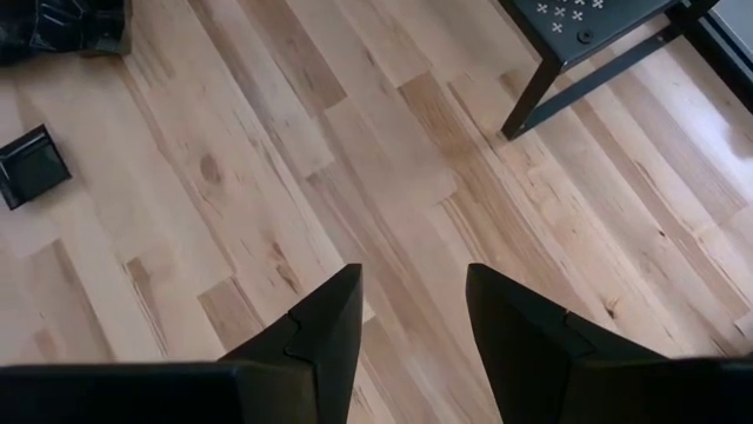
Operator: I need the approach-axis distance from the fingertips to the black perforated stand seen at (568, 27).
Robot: 168 millimeters forward.
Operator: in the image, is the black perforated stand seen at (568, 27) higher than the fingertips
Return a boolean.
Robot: True.
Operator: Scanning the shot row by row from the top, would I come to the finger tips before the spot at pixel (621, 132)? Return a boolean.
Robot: False.
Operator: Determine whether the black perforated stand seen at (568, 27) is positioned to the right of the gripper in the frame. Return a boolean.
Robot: True
